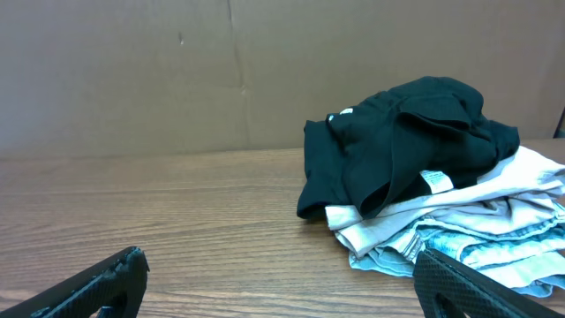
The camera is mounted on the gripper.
> Looking at this photo, which direction (right or left) should the gripper shift to avoid the fabric near (x=417, y=129)?
left
> Would the white label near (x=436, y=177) have to shift to the right or to the left to be centred horizontally in the shot?
left
> Is the white label down or up from the fabric near (x=417, y=129), going by the image?
down
